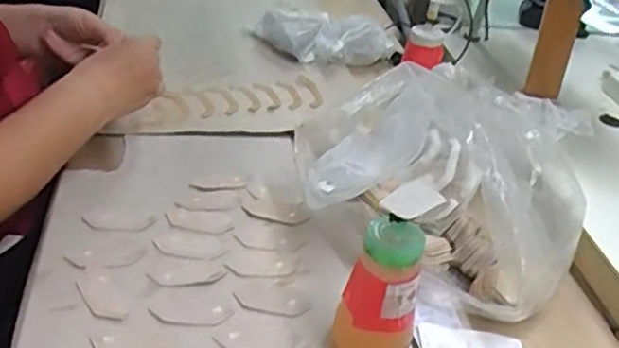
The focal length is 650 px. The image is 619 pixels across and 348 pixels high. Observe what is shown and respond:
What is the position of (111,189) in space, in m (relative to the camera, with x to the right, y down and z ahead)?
(-0.210, 0.017, 0.694)

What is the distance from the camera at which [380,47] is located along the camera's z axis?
100.0cm

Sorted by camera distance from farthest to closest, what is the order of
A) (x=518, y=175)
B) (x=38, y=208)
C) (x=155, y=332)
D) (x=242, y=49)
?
(x=242, y=49) → (x=38, y=208) → (x=518, y=175) → (x=155, y=332)

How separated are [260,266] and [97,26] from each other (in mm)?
365

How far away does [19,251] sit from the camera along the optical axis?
709 millimetres

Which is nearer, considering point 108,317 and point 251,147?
point 108,317

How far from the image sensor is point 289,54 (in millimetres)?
971

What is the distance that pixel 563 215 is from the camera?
631mm

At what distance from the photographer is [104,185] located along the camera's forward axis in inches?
27.53

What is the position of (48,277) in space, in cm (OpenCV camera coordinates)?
(-23.2, 9.2, 58.3)

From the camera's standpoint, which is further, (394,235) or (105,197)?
(105,197)

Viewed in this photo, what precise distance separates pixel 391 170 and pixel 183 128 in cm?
30.8

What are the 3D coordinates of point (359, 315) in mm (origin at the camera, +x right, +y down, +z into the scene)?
(39, 111, 512)

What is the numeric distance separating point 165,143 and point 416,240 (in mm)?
387

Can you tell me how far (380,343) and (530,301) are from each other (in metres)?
0.140

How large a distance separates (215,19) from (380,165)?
54.8 centimetres

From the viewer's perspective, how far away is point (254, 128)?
0.858m

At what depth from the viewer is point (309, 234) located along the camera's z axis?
0.662m

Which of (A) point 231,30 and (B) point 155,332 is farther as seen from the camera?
(A) point 231,30

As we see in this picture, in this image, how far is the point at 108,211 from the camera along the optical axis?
665mm

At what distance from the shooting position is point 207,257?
0.624 m

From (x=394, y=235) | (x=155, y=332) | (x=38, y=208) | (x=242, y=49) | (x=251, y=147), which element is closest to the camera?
(x=394, y=235)

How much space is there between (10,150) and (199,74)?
382mm
